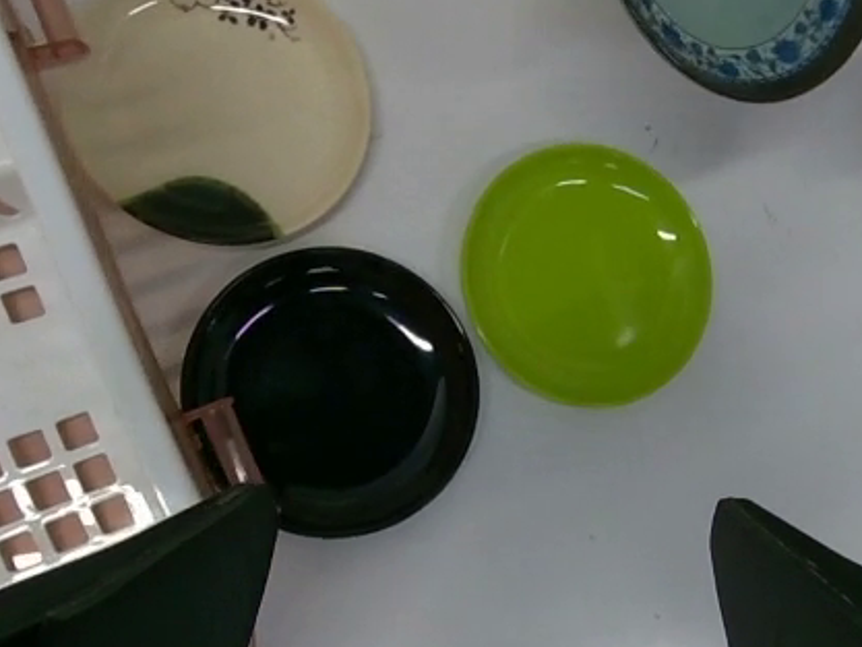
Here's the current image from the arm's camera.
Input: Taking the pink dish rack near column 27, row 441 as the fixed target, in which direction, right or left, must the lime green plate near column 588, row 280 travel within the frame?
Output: Left.
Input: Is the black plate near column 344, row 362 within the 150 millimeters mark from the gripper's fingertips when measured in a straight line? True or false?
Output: False.
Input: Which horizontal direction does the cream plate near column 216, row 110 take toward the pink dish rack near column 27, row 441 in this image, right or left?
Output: Left.
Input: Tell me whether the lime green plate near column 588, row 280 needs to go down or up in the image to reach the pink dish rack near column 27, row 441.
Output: Down.
